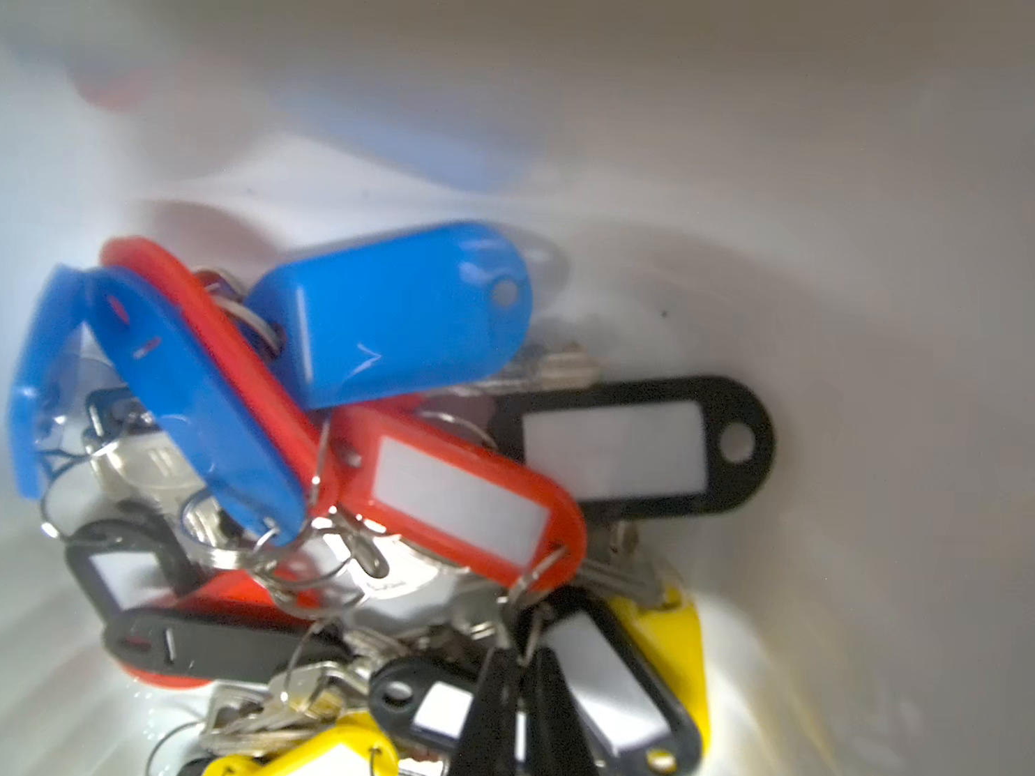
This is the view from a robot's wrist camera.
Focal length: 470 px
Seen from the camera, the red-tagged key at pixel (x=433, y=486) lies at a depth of 8cm.
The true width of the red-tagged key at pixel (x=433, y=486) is 2cm.
